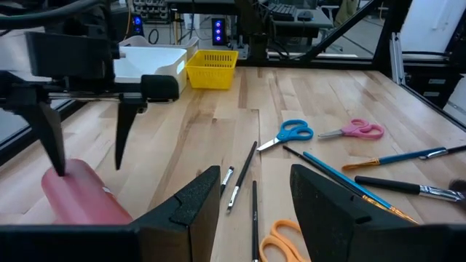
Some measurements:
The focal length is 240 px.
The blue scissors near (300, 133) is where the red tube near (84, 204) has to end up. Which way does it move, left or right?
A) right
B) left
A)
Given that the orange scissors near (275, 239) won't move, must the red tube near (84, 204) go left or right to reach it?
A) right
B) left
A)
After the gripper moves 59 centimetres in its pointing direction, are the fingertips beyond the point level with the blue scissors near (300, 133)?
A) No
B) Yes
B)
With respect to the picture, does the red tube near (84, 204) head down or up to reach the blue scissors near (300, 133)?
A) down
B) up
B)
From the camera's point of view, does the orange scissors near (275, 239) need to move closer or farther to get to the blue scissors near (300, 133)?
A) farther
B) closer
A)
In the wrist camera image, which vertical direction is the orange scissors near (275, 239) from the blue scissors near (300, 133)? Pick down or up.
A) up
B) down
B)
